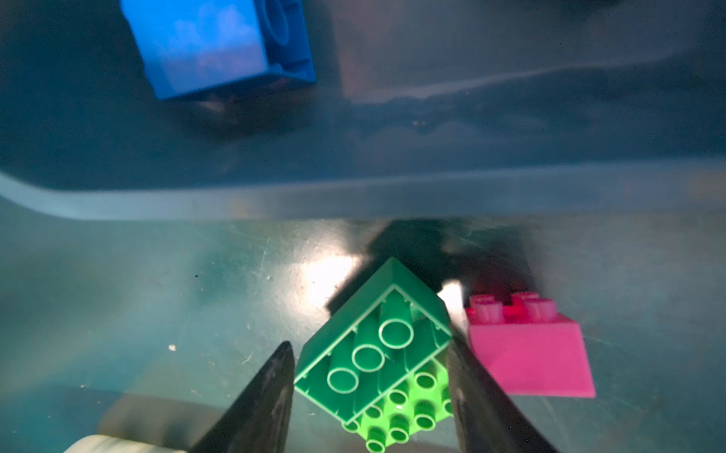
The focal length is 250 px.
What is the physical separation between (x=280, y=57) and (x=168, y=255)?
0.127 metres

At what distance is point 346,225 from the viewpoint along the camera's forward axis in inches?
4.35

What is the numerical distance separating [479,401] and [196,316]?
157 mm

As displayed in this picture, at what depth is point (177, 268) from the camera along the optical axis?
5.63 inches

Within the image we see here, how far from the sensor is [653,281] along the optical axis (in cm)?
9.4

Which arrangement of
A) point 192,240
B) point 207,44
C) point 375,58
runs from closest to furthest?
point 207,44
point 375,58
point 192,240

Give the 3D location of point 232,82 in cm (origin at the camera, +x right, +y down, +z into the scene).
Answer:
(-3.7, -3.3, 7.1)

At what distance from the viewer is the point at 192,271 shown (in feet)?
0.461

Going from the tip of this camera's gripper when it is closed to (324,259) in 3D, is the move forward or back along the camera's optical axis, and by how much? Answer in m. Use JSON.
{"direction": "forward", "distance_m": 0.023}

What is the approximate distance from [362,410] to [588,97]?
5.22 inches

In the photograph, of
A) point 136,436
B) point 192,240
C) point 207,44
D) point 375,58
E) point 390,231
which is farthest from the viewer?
point 136,436

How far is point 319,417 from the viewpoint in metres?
0.159

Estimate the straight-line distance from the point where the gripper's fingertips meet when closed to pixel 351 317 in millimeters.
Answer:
12

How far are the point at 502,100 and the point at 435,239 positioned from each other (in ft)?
0.172

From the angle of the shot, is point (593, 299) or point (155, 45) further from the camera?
point (593, 299)

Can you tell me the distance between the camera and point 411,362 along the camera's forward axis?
0.096 m

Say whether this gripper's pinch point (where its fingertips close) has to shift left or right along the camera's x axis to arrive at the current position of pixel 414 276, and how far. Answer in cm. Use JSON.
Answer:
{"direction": "right", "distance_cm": 2.2}

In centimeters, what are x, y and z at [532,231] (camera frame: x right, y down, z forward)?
(6.4, 0.8, 9.7)

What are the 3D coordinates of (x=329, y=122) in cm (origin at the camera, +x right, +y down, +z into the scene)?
(-1.4, -3.1, 9.8)

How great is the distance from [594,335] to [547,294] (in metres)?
0.027

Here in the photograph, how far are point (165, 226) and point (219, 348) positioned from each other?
0.078m

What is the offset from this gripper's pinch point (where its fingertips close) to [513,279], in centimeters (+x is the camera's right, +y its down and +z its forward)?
(6.2, -2.3, 1.0)

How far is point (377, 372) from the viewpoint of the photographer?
104 mm

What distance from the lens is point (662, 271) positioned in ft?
0.302

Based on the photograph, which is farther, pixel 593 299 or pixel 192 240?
pixel 192 240

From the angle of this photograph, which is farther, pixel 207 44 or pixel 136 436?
pixel 136 436

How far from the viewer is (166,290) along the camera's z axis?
0.151 meters
